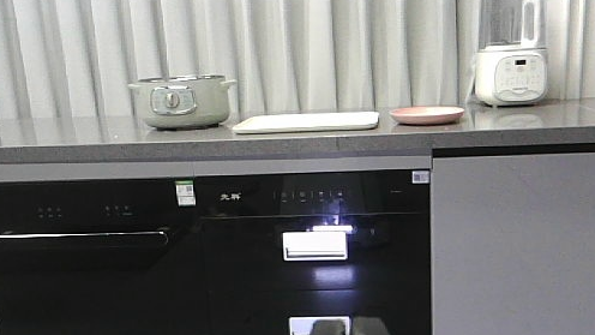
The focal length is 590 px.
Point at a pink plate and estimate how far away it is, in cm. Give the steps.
Location: (409, 115)
Edges: (391, 115), (461, 115)
Apparent size = 461 - 391 = 70 px
Real size ~ 17.7 cm
Depth = focal length * real size / apparent size = 590 * 17.7 / 70 = 149.2 cm
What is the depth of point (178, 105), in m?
1.59
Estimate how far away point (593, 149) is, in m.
1.40
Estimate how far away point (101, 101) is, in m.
2.11
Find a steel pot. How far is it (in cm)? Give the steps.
Location: (196, 100)
Edges: (135, 104), (228, 99)
Apparent size = sqrt((228 - 135)**2 + (104 - 99)**2) = 93 px
Real size ~ 25.1 cm
Depth = focal length * real size / apparent size = 590 * 25.1 / 93 = 159.2 cm
